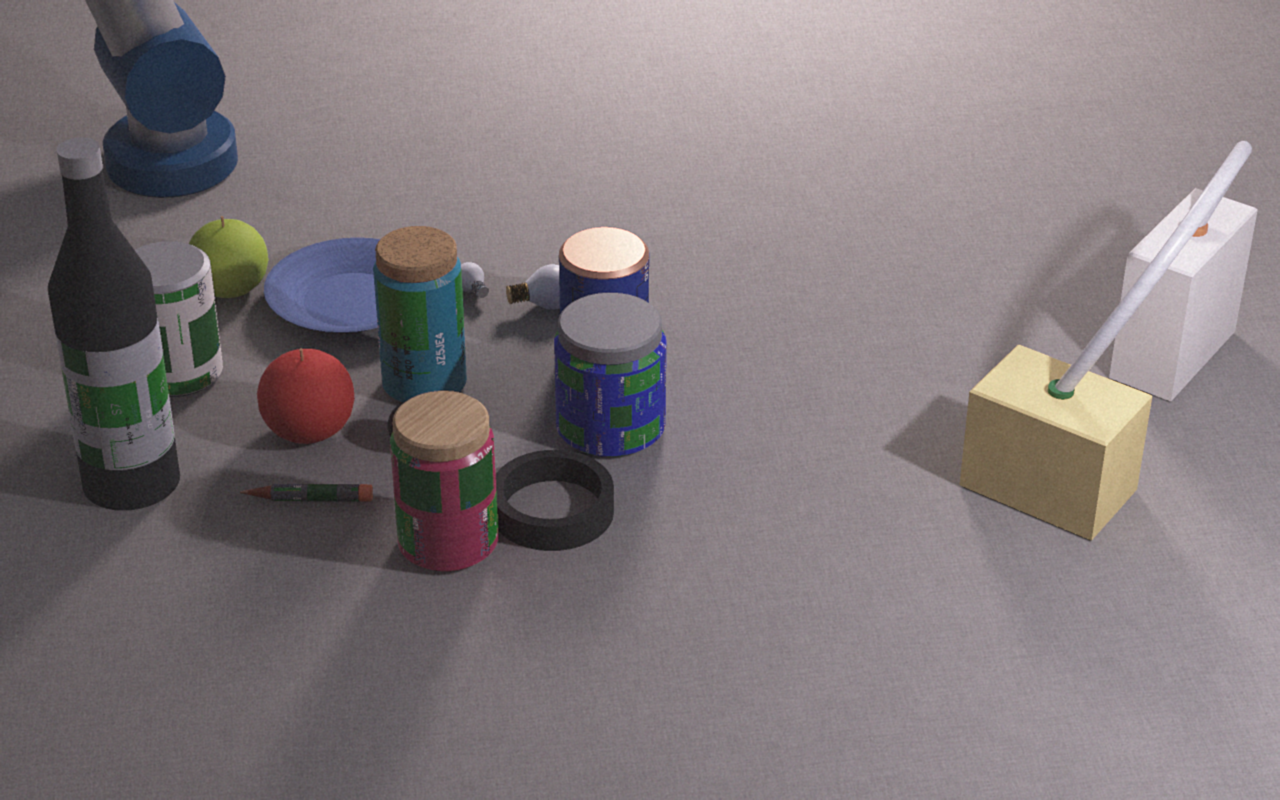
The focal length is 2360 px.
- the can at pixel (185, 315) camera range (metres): 1.89
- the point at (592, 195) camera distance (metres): 2.20
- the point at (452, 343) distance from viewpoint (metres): 1.90
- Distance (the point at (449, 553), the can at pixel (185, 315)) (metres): 0.32
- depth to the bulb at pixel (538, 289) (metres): 2.02
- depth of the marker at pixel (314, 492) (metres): 1.82
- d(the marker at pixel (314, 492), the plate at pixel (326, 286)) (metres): 0.30
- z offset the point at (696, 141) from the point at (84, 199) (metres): 0.60
